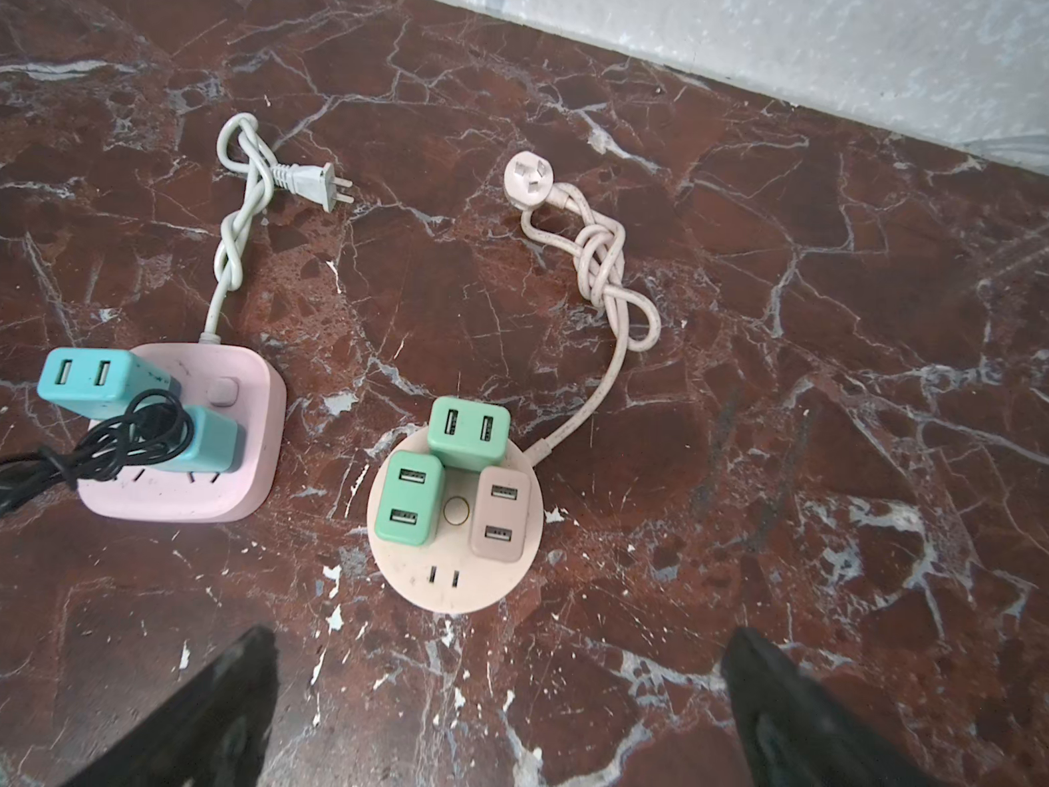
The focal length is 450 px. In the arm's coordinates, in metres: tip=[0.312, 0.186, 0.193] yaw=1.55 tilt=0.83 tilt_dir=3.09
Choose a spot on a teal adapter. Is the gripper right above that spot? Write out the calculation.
Teal adapter: pixel (93, 380)
Going straight down, the gripper lands at: (480, 601)
Error right in the image ≈ -0.181 m
Error up in the image ≈ 0.092 m
Image right, in the arm's axes = (cos(yaw), sin(yaw)) = (cos(1.55), sin(1.55)) = (0.021, 1.000)
Image up, in the arm's axes = (-sin(yaw), cos(yaw)) = (-1.000, 0.021)
Move = error right × image right + error up × image up = -0.181 × (0.021, 1.000) + 0.092 × (-1.000, 0.021) = (-0.096, -0.179) m
New position = tip + move = (0.312, 0.186) + (-0.096, -0.179) = (0.216, 0.007) m
Distance to move = √((-0.096)² + (-0.179)²) = 0.203 m
Lined up (within 0.02 m)? 0.203 ≥ 0.02, so no
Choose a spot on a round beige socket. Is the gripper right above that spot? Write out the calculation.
Round beige socket: pixel (448, 580)
Going straight down, the gripper lands at: (480, 601)
Error right in the image ≈ -0.018 m
Error up in the image ≈ 0.011 m
Image right, in the arm's axes = (cos(yaw), sin(yaw)) = (cos(1.55), sin(1.55)) = (0.021, 1.000)
Image up, in the arm's axes = (-sin(yaw), cos(yaw)) = (-1.000, 0.021)
Move = error right × image right + error up × image up = -0.018 × (0.021, 1.000) + 0.011 × (-1.000, 0.021) = (-0.011, -0.018) m
New position = tip + move = (0.312, 0.186) + (-0.011, -0.018) = (0.301, 0.168) m
Distance to move = √((-0.011)² + (-0.018)²) = 0.021 m
Lined up (within 0.02 m)? 0.021 ≥ 0.02, so no
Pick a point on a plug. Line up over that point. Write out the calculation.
Plug: pixel (501, 513)
Going straight down, the gripper lands at: (480, 601)
Error right in the image ≈ 0.008 m
Error up in the image ≈ 0.038 m
Image right, in the arm's axes = (cos(yaw), sin(yaw)) = (cos(1.55), sin(1.55)) = (0.021, 1.000)
Image up, in the arm's axes = (-sin(yaw), cos(yaw)) = (-1.000, 0.021)
Move = error right × image right + error up × image up = 0.008 × (0.021, 1.000) + 0.038 × (-1.000, 0.021) = (-0.038, 0.009) m
New position = tip + move = (0.312, 0.186) + (-0.038, 0.009) = (0.274, 0.195) m
Distance to move = √((-0.038)² + 0.009²) = 0.039 m
Lined up already (within 0.02 m)? 0.039 ≥ 0.02, so no
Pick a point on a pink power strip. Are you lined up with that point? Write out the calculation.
Pink power strip: pixel (226, 378)
Going straight down, the gripper lands at: (480, 601)
Error right in the image ≈ -0.154 m
Error up in the image ≈ 0.118 m
Image right, in the arm's axes = (cos(yaw), sin(yaw)) = (cos(1.55), sin(1.55)) = (0.021, 1.000)
Image up, in the arm's axes = (-sin(yaw), cos(yaw)) = (-1.000, 0.021)
Move = error right × image right + error up × image up = -0.154 × (0.021, 1.000) + 0.118 × (-1.000, 0.021) = (-0.121, -0.152) m
New position = tip + move = (0.312, 0.186) + (-0.121, -0.152) = (0.191, 0.034) m
Distance to move = √((-0.121)² + (-0.152)²) = 0.194 m
Lined up (within 0.02 m)? 0.194 ≥ 0.02, so no
